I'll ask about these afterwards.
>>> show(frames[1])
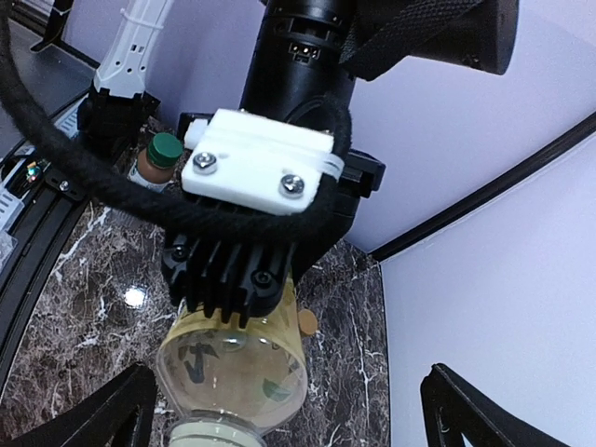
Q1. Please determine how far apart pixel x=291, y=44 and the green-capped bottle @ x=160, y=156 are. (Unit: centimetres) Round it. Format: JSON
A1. {"answer_cm": 25}

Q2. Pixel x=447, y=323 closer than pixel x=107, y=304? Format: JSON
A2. {"answer": false}

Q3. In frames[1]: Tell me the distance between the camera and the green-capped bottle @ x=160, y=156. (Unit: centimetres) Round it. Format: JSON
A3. {"answer_cm": 33}

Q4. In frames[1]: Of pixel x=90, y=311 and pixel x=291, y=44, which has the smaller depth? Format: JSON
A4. {"answer": "pixel x=291, y=44"}

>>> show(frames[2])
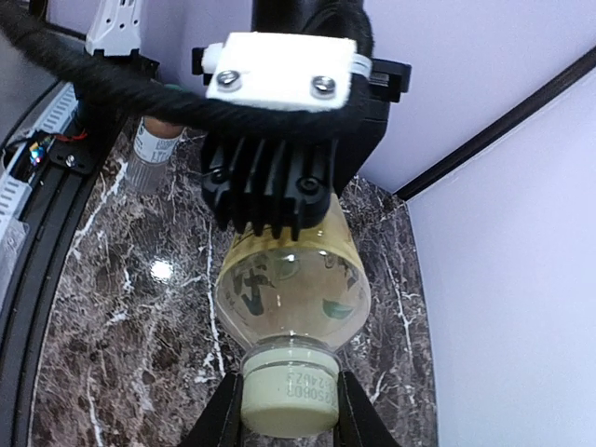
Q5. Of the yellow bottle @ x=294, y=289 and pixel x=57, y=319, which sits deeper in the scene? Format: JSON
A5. {"answer": "pixel x=57, y=319"}

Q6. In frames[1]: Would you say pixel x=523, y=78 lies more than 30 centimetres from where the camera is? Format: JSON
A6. {"answer": true}

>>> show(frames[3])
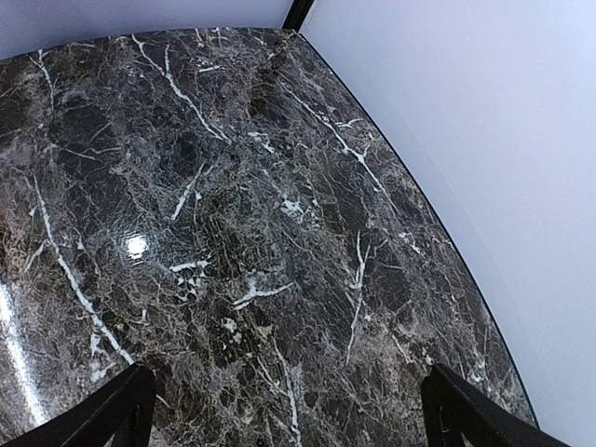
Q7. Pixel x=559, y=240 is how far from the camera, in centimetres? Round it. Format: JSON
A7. {"answer_cm": 35}

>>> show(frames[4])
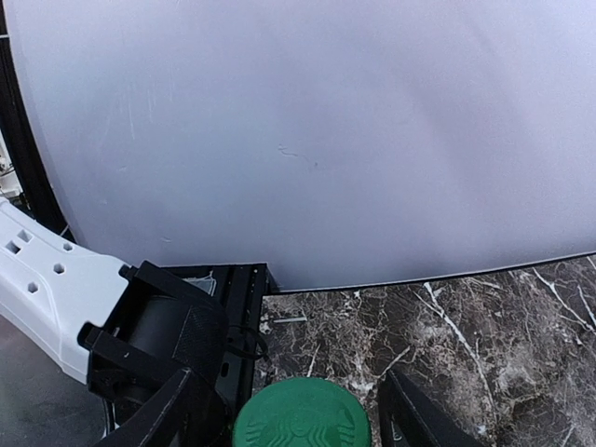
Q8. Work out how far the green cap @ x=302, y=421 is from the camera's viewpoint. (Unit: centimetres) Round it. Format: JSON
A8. {"answer_cm": 8}

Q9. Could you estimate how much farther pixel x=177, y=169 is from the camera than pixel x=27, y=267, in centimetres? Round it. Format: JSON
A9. {"answer_cm": 22}

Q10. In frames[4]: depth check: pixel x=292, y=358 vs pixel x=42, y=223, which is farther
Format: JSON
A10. {"answer": "pixel x=42, y=223"}

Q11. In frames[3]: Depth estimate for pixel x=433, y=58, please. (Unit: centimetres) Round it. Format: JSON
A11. {"answer_cm": 43}

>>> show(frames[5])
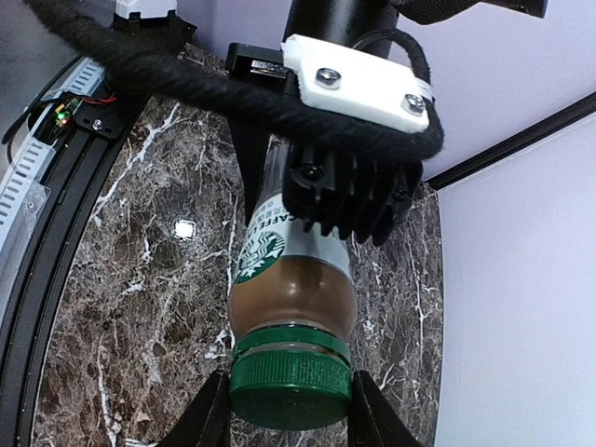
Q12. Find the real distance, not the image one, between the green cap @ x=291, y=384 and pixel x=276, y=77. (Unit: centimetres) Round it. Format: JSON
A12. {"answer_cm": 12}

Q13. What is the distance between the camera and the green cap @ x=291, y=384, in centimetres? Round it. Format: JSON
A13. {"answer_cm": 8}

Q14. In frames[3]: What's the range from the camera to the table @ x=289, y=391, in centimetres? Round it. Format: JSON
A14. {"answer_cm": 28}

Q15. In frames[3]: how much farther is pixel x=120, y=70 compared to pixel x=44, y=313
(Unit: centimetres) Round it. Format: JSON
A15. {"answer_cm": 16}

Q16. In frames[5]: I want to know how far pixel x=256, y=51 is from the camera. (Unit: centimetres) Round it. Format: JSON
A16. {"answer_cm": 13}

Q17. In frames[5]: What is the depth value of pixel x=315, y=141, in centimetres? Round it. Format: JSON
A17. {"answer_cm": 6}

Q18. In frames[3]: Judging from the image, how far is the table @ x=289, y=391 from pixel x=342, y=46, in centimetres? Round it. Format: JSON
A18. {"answer_cm": 60}

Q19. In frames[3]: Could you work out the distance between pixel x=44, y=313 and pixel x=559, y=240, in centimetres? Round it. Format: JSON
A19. {"answer_cm": 63}

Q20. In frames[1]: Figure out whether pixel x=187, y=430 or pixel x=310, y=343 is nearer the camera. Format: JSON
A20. {"answer": "pixel x=187, y=430"}

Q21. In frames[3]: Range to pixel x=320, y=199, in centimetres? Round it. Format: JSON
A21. {"answer_cm": 41}

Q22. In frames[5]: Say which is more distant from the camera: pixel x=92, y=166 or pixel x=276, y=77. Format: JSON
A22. {"answer": "pixel x=92, y=166"}

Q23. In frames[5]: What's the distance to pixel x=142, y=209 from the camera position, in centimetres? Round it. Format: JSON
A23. {"answer_cm": 38}

